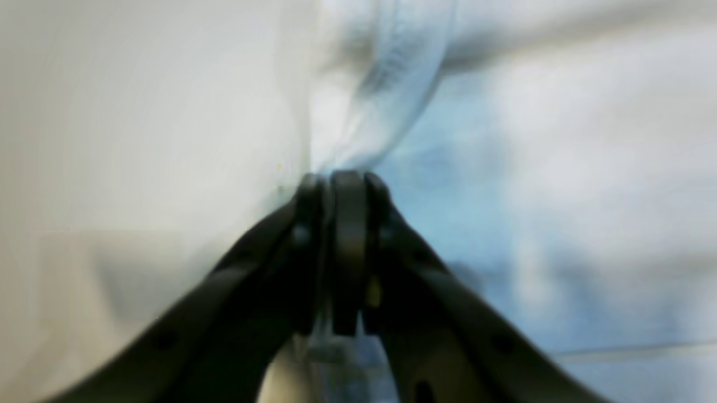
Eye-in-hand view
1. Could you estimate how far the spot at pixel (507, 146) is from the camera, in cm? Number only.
13
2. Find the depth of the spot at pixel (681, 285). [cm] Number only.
14
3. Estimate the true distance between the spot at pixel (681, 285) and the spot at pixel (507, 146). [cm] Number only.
8
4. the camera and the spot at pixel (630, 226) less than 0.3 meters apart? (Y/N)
Y
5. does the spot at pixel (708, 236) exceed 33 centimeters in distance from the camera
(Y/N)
N
